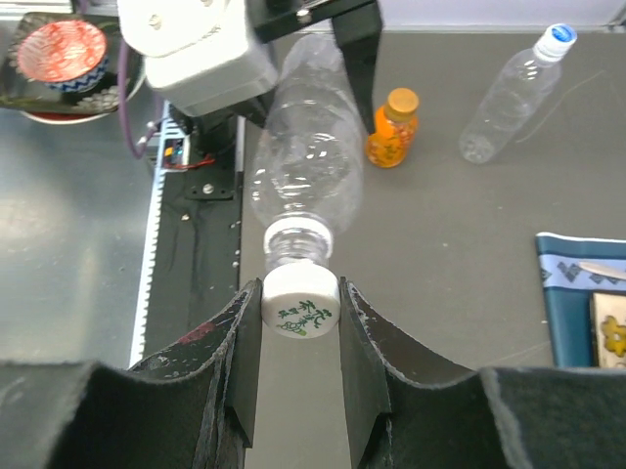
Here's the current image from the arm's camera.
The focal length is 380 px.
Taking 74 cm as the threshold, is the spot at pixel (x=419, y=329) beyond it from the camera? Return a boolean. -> false
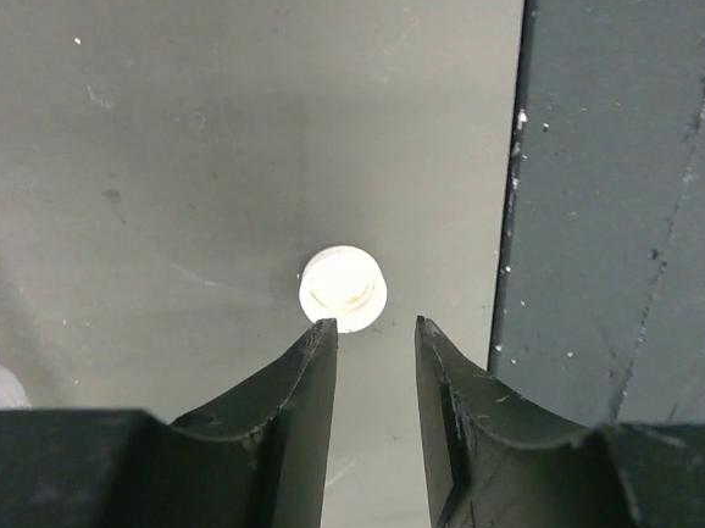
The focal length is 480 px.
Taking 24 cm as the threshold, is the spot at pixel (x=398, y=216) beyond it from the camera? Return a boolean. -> false
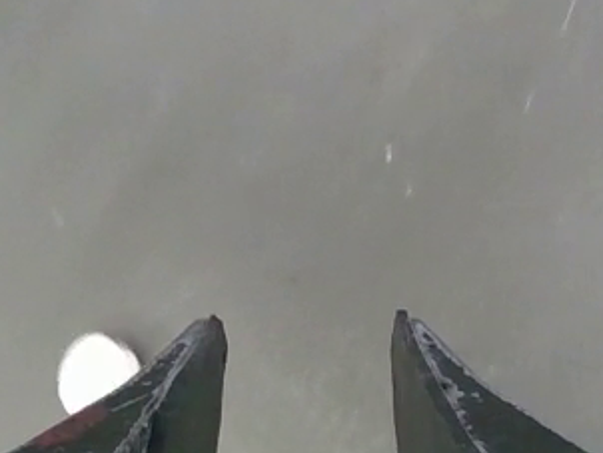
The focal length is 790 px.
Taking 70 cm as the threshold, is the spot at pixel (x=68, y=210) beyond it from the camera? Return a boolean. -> false
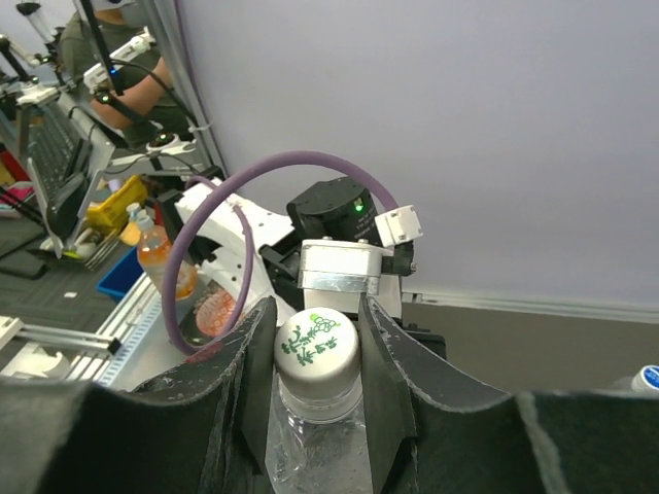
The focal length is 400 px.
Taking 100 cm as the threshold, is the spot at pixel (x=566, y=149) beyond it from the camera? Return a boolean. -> false
